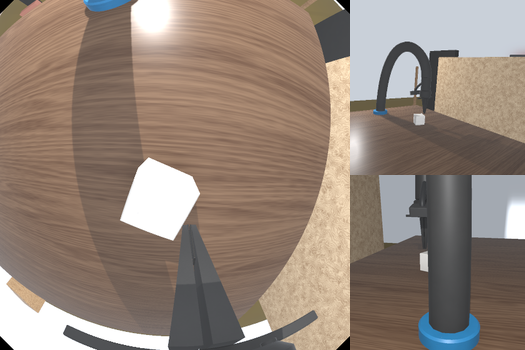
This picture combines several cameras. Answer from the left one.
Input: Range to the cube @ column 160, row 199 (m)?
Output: around 0.115 m
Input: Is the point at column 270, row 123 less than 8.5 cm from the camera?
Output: no
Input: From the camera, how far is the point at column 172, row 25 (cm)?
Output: around 11.4 cm
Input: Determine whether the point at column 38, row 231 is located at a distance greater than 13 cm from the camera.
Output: yes
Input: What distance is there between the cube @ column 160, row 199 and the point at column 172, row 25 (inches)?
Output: around 7.9 in
